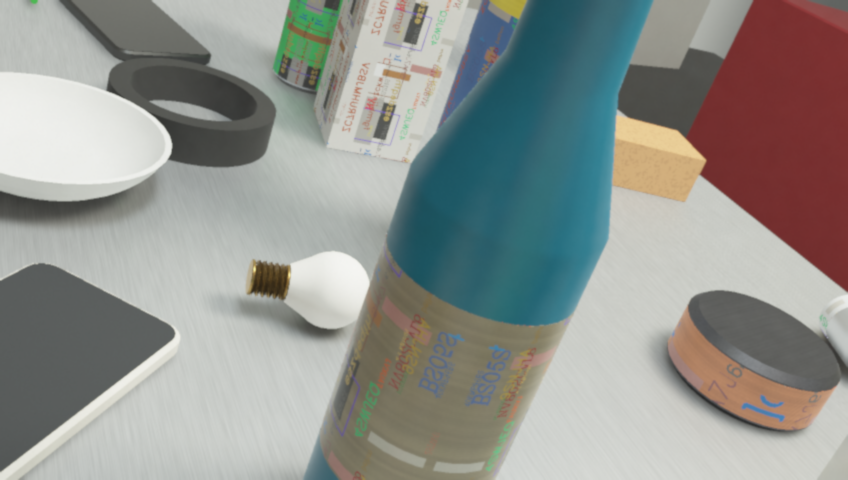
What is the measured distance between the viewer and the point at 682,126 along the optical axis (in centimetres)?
440.5

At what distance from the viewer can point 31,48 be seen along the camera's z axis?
1.934ft

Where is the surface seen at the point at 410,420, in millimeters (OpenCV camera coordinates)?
(-4, 52, 262)

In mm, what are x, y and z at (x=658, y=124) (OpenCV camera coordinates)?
(1104, -544, 4300)

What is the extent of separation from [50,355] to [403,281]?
16.0 cm

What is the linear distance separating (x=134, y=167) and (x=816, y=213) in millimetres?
1521

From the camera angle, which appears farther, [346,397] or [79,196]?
[79,196]

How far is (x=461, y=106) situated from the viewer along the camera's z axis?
247 mm

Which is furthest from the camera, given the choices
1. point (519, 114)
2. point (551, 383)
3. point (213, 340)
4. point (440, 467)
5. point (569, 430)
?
point (551, 383)

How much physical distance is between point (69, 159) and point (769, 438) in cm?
38.6

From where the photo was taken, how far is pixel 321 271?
0.404 metres

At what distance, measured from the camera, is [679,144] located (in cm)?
72.8

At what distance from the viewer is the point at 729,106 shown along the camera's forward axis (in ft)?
6.277

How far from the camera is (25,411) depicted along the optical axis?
12.18 inches

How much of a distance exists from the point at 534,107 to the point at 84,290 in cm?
22.9

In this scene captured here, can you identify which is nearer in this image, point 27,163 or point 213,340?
point 213,340

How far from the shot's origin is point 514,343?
0.250m
